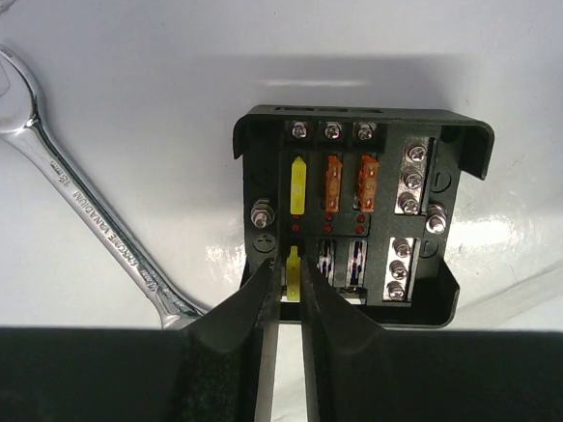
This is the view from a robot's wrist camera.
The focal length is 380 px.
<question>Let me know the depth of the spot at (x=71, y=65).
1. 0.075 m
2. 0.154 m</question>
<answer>2</answer>
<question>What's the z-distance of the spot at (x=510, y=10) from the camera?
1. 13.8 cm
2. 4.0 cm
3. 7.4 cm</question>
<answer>1</answer>
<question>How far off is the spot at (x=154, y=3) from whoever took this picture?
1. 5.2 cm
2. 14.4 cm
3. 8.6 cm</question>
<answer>2</answer>
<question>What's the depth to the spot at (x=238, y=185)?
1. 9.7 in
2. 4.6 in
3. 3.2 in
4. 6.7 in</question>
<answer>4</answer>
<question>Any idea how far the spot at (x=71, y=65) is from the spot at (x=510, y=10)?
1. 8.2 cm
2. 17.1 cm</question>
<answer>2</answer>
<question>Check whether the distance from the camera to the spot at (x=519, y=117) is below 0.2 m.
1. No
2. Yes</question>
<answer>2</answer>
